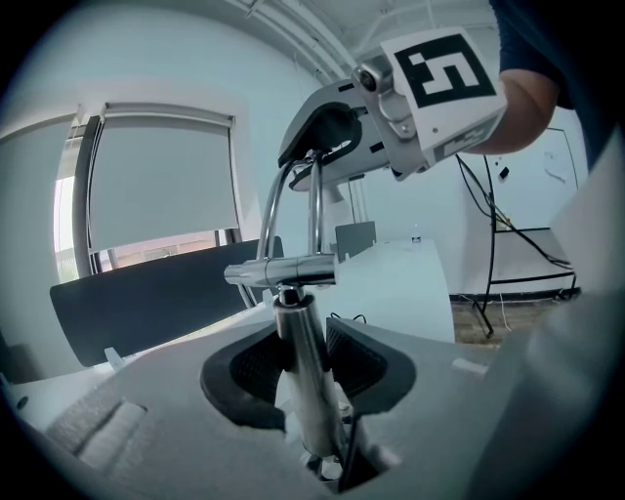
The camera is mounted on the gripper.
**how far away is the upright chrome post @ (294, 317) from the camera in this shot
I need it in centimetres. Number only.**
8.3

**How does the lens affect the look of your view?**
The wide-angle lens bends straight lines and leaves the corners of the image dark.

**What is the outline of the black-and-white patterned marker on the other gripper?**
Roughly square

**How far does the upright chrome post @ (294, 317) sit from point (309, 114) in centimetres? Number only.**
17.7

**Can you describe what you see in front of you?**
A shiny metal object made of joined tubes is between your dark gripper fingers, and another gripper with a black-and-white marker reaches toward it from above. Behind them is a pale room with white table surfaces, a dark panel and a window with its shade mostly lowered. Someone's arm is visible at the upper right.

